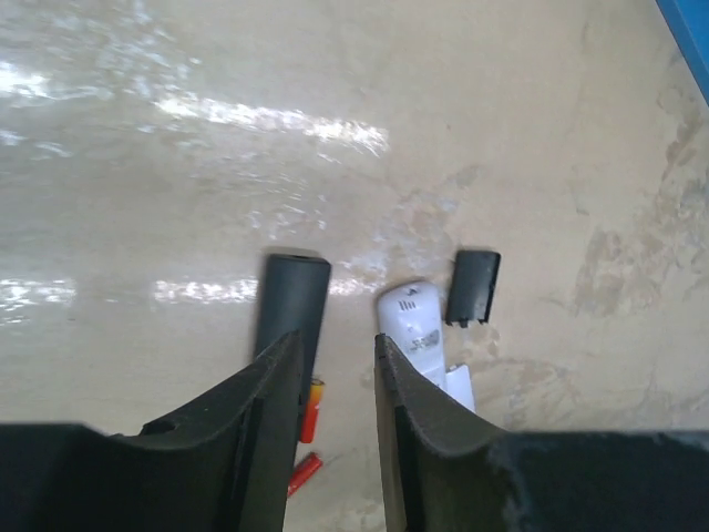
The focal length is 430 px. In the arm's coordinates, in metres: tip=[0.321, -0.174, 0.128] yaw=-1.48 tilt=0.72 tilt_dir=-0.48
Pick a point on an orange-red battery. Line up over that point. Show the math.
Orange-red battery: pixel (316, 385)
Where the gripper would land: (259, 267)
Offset right in the image ~ 0.032 m
Offset up in the image ~ -0.080 m
Image right, in the arm's axes = (cos(yaw), sin(yaw)) = (cos(-1.48), sin(-1.48)) = (0.091, -0.996)
Image up, in the arm's axes = (-sin(yaw), cos(yaw)) = (0.996, 0.091)
Move = offset right * image right + offset up * image up = 0.032 * (0.091, -0.996) + (-0.080) * (0.996, 0.091) = (-0.077, -0.039) m
Goal = tip + move = (0.321, -0.174) + (-0.077, -0.039) = (0.244, -0.213) m
Distance to move = sqrt((-0.077)**2 + (-0.039)**2) = 0.086 m
Lined up before the move (within 0.02 m)? 0.086 >= 0.02, so no
